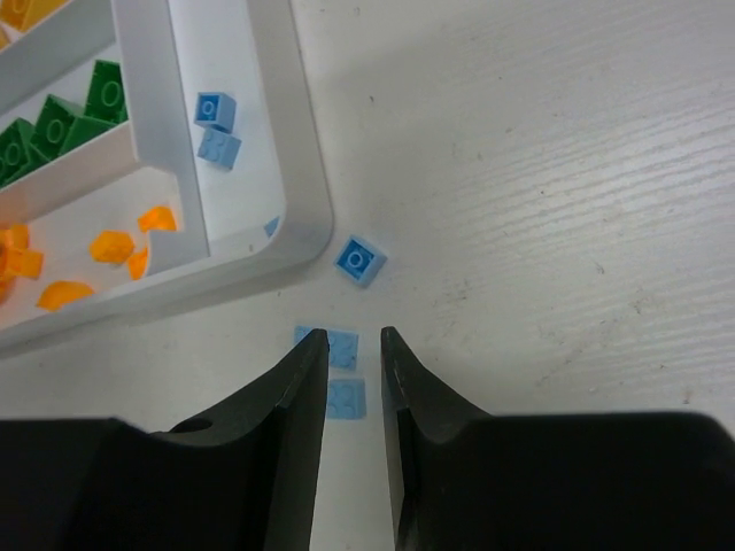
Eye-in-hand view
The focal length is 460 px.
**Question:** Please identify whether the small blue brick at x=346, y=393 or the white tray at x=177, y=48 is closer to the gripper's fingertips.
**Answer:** the small blue brick

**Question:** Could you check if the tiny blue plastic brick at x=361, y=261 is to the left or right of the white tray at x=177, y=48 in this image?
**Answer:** right

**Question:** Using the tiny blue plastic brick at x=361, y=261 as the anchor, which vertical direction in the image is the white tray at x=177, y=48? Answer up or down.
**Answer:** up

